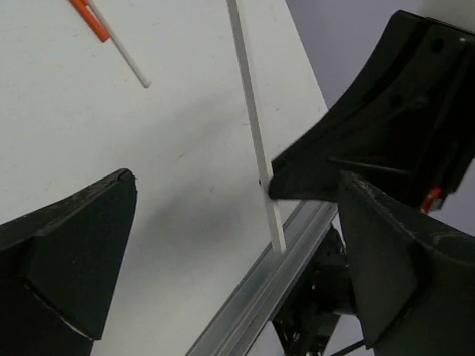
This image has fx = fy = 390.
Which way to the thin white stick at (264, 168) from the tool tip, left or right?
Right
How far ahead of the fingertips is the thin white stick at (264, 168), measured along the gripper's pointing direction?
33 millimetres
